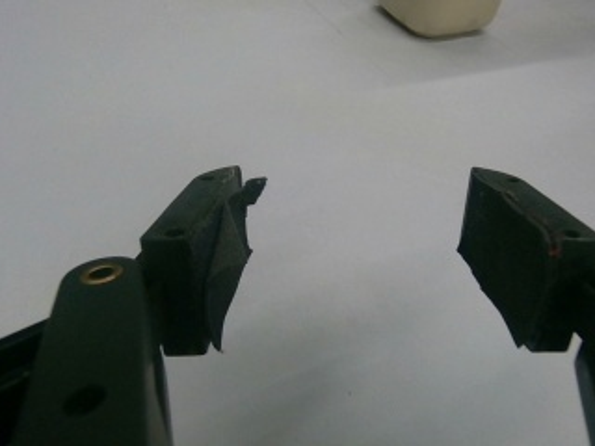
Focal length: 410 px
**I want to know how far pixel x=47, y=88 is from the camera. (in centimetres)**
It's about 23.0 centimetres away.

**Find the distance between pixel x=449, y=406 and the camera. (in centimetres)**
Its depth is about 12.6 centimetres.

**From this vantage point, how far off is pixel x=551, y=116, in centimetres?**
The depth is 24.3 centimetres.

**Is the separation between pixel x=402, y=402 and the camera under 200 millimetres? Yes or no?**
yes

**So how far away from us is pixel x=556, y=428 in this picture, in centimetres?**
The camera is 12.2 centimetres from pixel x=556, y=428.

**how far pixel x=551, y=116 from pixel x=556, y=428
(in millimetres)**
They're about 198 millimetres apart.

